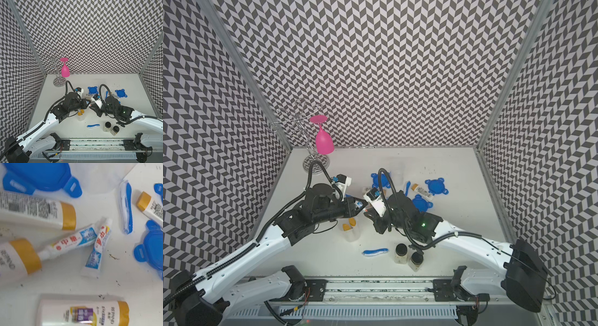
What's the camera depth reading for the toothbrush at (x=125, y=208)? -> 38.5 centimetres.
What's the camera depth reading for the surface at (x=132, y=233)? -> 38.6 centimetres.
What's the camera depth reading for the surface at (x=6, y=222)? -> 30.1 centimetres.
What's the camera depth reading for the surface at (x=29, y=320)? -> 28.3 centimetres.
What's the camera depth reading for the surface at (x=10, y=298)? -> 28.7 centimetres.
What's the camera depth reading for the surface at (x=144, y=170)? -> 46.1 centimetres.
